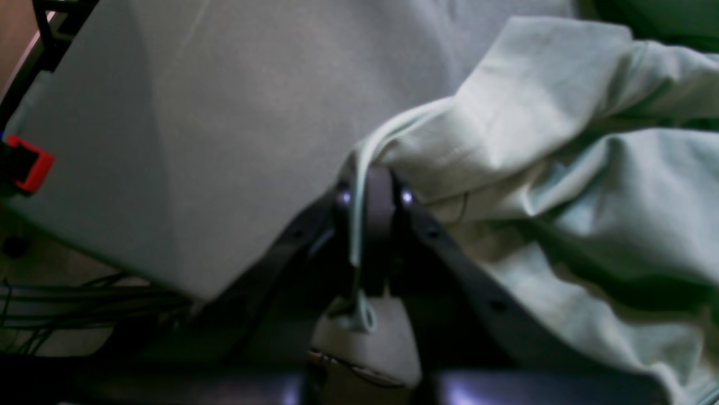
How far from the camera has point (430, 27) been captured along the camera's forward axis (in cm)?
21.0

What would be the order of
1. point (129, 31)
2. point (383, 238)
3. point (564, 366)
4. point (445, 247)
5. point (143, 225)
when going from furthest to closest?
point (129, 31) → point (143, 225) → point (383, 238) → point (445, 247) → point (564, 366)

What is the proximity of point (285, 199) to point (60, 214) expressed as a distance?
16.1 centimetres

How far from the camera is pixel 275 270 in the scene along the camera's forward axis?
0.072 meters

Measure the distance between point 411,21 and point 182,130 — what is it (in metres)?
0.177

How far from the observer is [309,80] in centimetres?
21.2

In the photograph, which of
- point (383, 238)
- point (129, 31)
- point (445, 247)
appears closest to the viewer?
point (445, 247)

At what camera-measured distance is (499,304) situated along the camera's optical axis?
0.204 feet

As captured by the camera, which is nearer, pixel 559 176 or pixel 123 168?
pixel 559 176

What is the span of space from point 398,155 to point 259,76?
143 millimetres

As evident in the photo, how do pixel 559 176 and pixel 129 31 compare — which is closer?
pixel 559 176

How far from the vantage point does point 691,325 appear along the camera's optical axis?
0.129m

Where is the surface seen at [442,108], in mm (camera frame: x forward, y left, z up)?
(132, -36, 41)

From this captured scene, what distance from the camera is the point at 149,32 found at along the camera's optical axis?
0.246 metres

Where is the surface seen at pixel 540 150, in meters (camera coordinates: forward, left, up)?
(0.141, -0.085, 0.024)

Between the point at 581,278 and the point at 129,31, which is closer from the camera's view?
the point at 581,278

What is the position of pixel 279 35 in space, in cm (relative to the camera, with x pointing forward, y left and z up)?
(22.7, 5.9, 12.2)

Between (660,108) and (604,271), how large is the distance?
0.089 metres

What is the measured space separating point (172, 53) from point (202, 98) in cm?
5.3

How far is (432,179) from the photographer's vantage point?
5.39 inches

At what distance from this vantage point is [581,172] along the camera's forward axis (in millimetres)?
145

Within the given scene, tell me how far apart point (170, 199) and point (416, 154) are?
163mm

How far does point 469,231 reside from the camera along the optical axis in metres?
0.156
